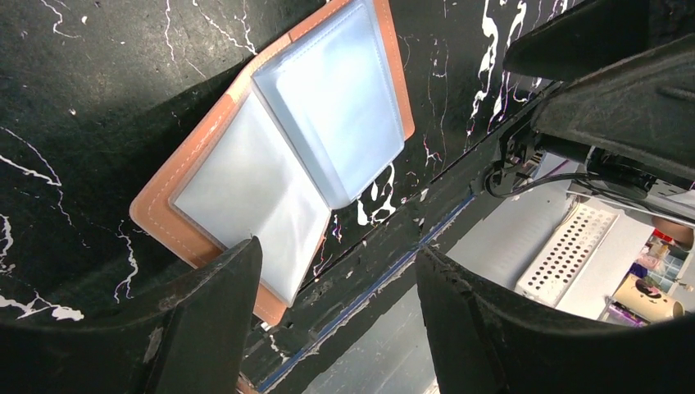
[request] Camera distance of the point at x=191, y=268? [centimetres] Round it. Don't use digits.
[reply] eighteen centimetres
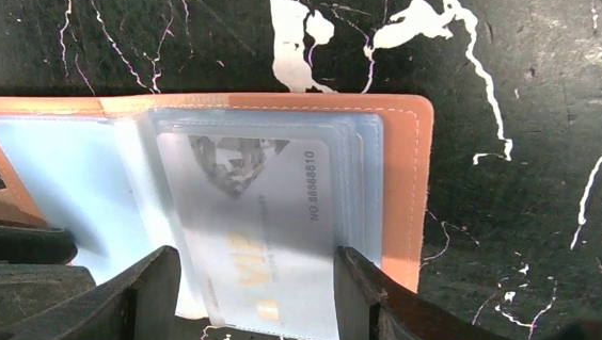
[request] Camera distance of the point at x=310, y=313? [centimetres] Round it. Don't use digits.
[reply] seventeen centimetres
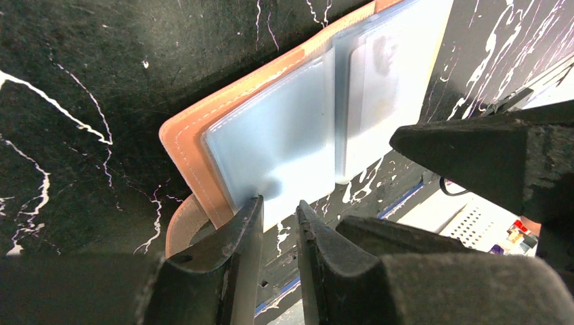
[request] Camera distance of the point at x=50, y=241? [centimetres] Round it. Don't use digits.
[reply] nine centimetres
